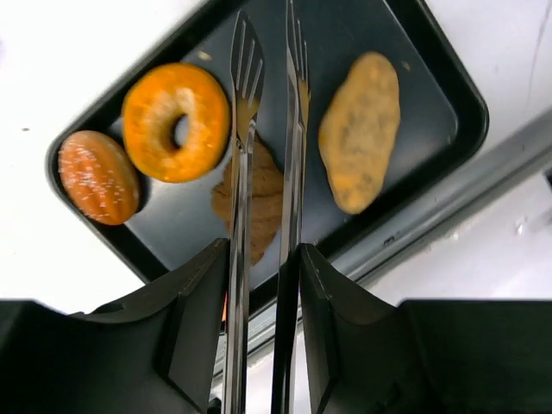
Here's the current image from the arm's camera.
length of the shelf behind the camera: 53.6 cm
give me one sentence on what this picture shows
A gripper with two metal fork-tipped fingers is held over a dark tray with an orange donut, a seeded bun, a brown lumpy piece and a tan oblong piece that look like food.
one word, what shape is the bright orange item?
Ring
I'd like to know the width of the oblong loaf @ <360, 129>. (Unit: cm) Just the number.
6.4
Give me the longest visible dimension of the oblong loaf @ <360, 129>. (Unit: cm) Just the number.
12.6
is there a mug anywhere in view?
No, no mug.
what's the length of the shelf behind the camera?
53.6 cm
